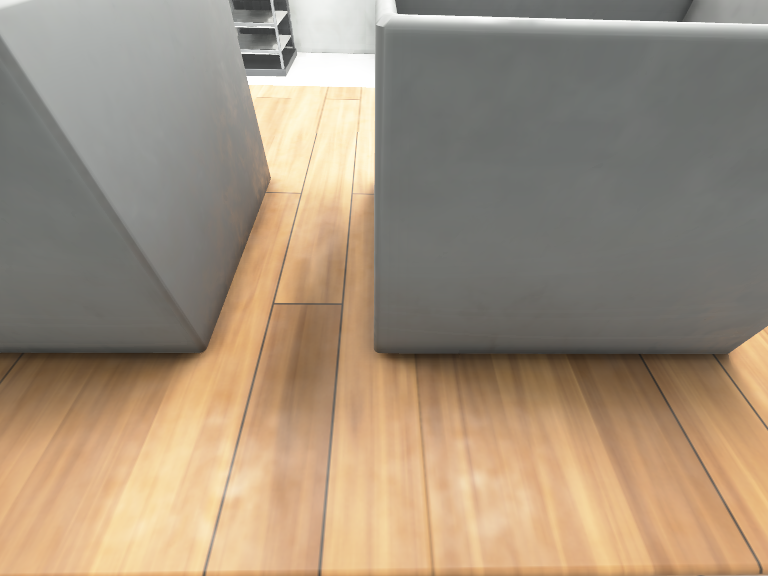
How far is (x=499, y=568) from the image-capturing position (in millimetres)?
409

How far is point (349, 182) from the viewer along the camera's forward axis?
0.95m

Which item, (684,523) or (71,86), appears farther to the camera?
(684,523)

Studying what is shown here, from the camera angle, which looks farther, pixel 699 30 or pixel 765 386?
pixel 765 386

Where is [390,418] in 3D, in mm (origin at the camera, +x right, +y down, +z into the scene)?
(10, 194, 523)

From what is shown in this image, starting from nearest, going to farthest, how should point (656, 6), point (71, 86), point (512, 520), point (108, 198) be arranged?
1. point (71, 86)
2. point (108, 198)
3. point (512, 520)
4. point (656, 6)

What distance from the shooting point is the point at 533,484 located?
46.8 centimetres

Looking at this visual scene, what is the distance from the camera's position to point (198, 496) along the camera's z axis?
45.0 cm

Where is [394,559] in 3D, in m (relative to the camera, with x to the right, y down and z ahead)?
(0.012, 0.318, 0.412)

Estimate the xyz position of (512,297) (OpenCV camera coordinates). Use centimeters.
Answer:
(17.8, 1.3, 48.8)

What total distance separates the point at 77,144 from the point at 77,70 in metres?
0.07

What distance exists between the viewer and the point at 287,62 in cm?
430.5

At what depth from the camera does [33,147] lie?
1.053 ft

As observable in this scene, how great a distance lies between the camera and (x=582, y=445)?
504 mm

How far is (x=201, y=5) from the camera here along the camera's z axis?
1.852ft

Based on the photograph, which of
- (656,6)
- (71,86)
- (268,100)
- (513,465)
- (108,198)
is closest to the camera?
(71,86)

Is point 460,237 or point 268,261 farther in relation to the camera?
point 268,261

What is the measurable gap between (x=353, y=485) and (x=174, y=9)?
2.279 feet

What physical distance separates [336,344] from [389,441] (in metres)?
0.18

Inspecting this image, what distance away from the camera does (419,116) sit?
1.000 feet

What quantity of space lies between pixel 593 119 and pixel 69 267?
1.965 feet

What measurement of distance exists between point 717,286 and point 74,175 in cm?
77.2

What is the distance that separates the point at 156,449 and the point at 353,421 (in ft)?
0.90
